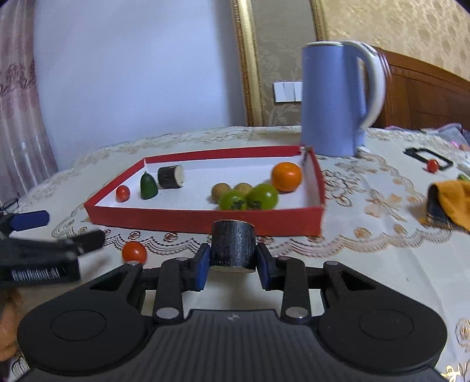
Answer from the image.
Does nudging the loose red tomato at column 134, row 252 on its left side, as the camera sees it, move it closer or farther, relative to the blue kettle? closer
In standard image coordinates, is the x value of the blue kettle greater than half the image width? yes
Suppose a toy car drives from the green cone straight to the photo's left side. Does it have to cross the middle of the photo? no
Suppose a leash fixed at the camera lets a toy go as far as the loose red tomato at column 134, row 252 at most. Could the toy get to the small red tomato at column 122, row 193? no
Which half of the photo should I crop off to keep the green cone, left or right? right
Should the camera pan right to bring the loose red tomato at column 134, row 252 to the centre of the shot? no
